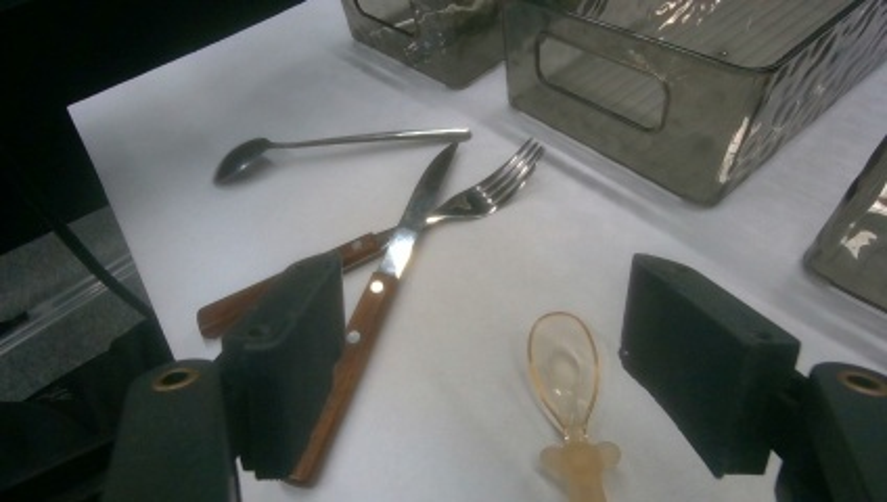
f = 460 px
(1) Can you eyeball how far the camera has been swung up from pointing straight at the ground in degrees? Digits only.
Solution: 40
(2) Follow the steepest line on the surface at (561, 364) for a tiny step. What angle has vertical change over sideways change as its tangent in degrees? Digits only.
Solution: 0
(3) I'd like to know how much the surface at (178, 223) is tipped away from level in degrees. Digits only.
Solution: 0
